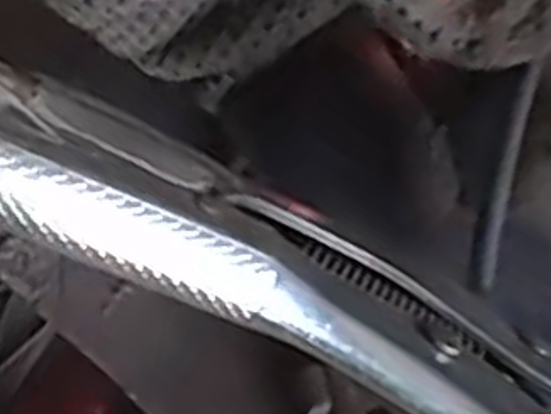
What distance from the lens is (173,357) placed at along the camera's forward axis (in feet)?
0.93

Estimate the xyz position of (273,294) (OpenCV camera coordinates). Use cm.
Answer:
(0.0, 1.4, 18.0)

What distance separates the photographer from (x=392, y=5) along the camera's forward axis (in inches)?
9.30

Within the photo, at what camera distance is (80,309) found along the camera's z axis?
28.8 centimetres

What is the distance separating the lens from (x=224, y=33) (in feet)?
0.87

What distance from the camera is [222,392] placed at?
0.28 meters

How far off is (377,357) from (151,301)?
0.381 feet

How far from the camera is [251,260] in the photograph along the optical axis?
176 mm

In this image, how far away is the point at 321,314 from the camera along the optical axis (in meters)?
0.18

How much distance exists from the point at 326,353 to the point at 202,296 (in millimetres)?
23

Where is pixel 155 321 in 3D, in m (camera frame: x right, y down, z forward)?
(-0.031, 0.030, 0.286)

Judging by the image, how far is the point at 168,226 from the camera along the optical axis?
170 mm

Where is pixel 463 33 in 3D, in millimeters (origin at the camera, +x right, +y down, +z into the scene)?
(38, -36, 236)

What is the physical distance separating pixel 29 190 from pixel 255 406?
0.13 m

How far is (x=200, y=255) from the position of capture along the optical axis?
174 mm
